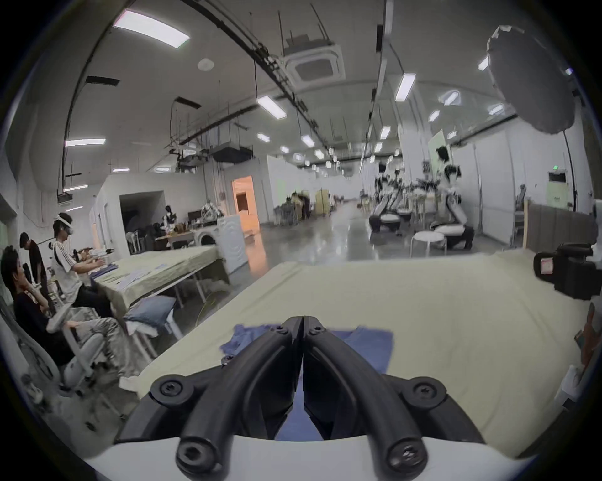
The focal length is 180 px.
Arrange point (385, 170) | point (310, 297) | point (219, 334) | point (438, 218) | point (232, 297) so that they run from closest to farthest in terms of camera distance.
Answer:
point (219, 334), point (310, 297), point (232, 297), point (385, 170), point (438, 218)

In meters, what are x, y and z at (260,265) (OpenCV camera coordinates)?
(-0.650, 0.386, 2.793)

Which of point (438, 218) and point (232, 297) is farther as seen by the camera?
point (438, 218)

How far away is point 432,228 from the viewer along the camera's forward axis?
7.582ft

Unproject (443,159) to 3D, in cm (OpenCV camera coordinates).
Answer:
(210.5, -121.1, 189.1)

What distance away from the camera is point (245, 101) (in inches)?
188.42

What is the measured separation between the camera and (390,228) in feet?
11.733

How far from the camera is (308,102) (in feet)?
19.444

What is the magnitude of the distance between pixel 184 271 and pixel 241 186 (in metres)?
7.014

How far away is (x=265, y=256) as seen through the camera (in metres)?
3.346

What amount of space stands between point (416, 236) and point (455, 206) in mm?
1337

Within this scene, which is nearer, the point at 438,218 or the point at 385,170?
the point at 385,170

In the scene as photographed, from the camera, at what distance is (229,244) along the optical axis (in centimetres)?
252.2

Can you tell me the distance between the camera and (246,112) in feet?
12.822

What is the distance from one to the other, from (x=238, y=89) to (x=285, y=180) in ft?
15.400

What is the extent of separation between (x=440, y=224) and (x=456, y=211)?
1.142ft

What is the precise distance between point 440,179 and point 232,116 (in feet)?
16.913

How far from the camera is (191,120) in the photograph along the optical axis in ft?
16.845

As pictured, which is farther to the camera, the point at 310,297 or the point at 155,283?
the point at 155,283

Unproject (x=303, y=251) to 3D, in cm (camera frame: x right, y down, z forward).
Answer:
(4.5, 19.2, 333.1)

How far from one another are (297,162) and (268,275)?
829.7 cm

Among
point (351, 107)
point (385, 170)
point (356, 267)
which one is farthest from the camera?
point (351, 107)

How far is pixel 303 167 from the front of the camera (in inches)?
326.85
